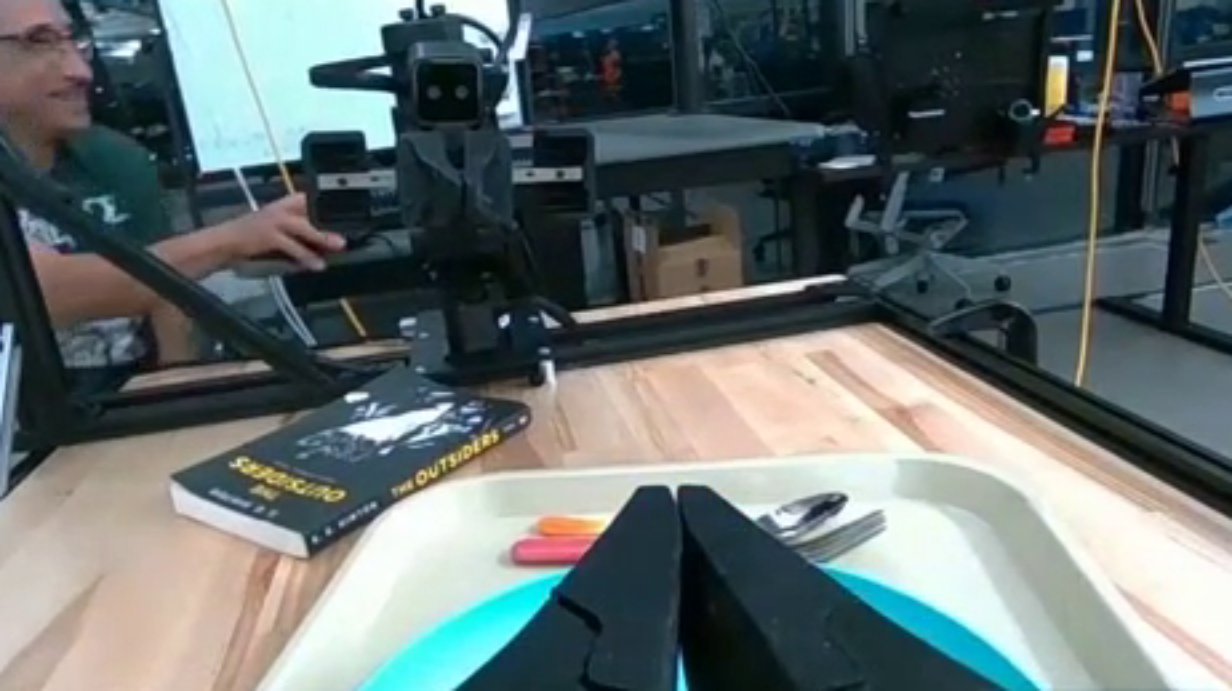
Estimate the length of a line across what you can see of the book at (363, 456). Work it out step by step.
Physical size ~ 21.2 cm
Opposite edges: (216, 527), (485, 398)
Size in pixels = sqrt((485 - 216)**2 + (527 - 398)**2) = 298 px
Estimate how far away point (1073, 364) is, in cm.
288.9
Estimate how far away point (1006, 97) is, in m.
2.349
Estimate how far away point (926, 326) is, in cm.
72.4
